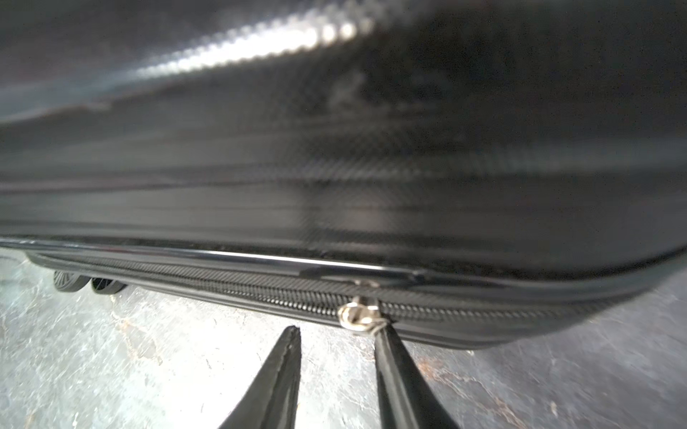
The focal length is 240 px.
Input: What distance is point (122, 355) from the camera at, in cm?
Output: 21.7 centimetres
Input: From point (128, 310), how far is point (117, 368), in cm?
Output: 5.1 centimetres
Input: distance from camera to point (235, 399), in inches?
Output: 6.7 inches
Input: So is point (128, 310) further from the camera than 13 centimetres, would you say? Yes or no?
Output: yes
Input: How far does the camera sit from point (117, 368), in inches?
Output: 8.3 inches
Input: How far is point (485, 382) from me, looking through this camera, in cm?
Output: 13.8 centimetres
